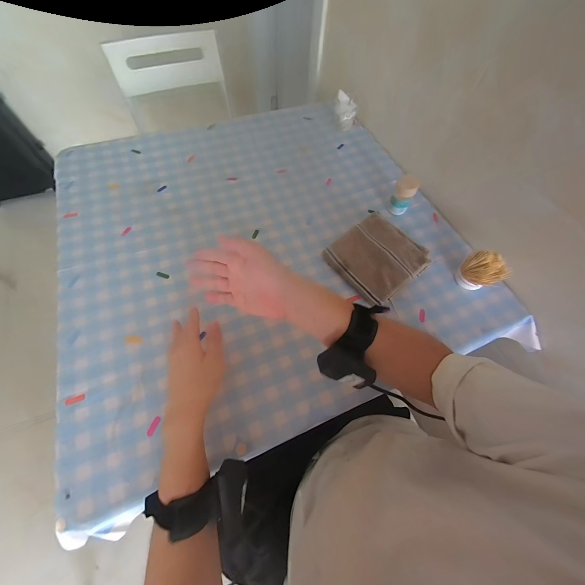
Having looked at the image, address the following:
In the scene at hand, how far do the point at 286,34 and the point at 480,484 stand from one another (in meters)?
1.93

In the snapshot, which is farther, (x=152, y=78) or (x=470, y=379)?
(x=152, y=78)

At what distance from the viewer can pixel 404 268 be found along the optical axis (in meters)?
0.52

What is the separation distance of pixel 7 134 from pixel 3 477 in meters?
1.48

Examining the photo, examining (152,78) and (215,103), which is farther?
(215,103)

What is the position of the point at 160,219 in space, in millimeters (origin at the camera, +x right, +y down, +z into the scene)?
(-305, -168, 586)

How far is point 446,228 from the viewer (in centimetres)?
60.0

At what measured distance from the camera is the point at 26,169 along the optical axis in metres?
1.31

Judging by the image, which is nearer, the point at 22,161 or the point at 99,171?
the point at 99,171

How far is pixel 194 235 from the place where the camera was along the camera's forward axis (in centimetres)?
57.3

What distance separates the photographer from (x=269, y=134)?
28.64 inches

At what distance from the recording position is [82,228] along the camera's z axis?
1.829 feet

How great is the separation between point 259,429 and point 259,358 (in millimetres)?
109

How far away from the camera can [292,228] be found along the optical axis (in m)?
0.60

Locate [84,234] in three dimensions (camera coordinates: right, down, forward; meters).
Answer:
(-0.451, -0.125, 0.551)

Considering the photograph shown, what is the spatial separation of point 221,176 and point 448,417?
2.278ft

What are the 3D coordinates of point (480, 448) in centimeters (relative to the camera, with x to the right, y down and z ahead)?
(18.8, 15.5, 25.4)

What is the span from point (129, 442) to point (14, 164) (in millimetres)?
1649

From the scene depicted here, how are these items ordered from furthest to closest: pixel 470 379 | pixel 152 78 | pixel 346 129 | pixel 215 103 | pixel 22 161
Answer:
pixel 22 161
pixel 215 103
pixel 152 78
pixel 346 129
pixel 470 379

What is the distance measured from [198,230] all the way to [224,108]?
2.912 ft

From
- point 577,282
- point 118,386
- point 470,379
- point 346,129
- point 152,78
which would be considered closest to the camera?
point 470,379

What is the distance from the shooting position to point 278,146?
72.2cm

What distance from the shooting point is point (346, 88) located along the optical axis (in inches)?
32.63
